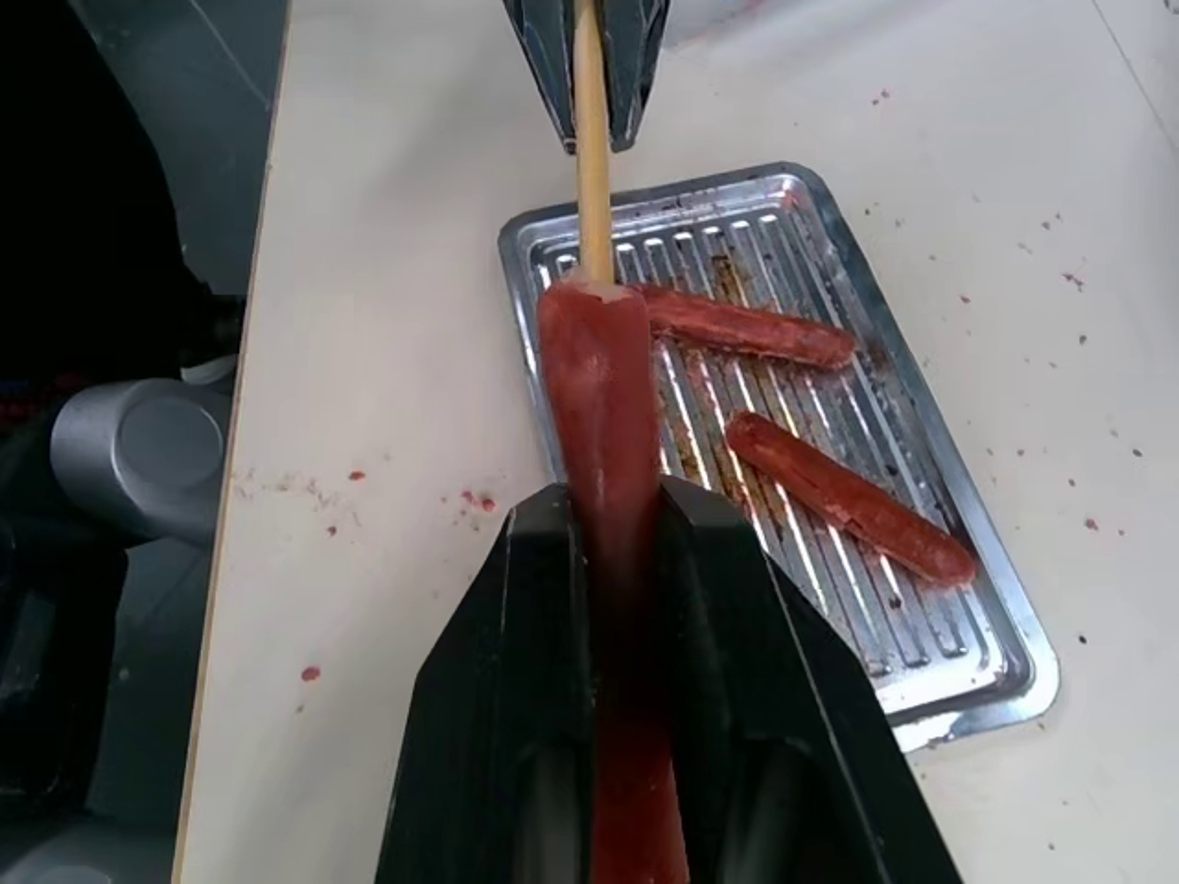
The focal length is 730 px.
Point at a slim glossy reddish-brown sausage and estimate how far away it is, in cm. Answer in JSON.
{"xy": [844, 498], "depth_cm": 23.6}
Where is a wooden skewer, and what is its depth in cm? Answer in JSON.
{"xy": [592, 183], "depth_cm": 11.7}
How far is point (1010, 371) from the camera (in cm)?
27.0
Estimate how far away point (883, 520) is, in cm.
23.1
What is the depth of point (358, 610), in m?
0.24
